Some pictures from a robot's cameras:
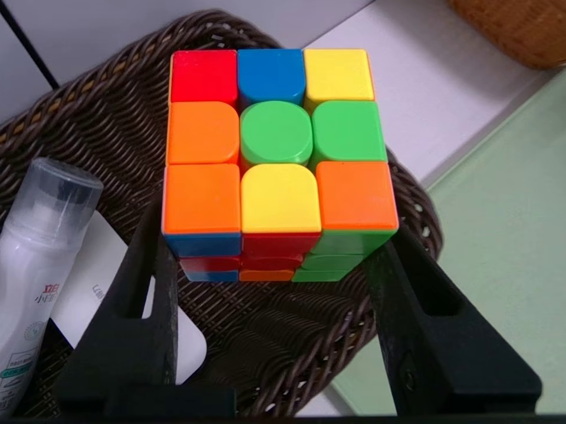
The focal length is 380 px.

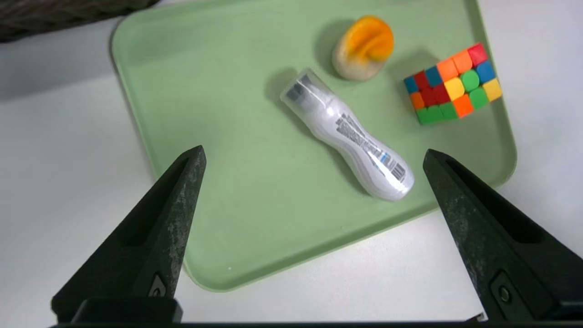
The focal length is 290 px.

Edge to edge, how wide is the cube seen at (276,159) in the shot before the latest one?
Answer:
Approximately 0.019 metres.
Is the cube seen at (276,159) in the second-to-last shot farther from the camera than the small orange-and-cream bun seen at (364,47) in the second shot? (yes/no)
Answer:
No.
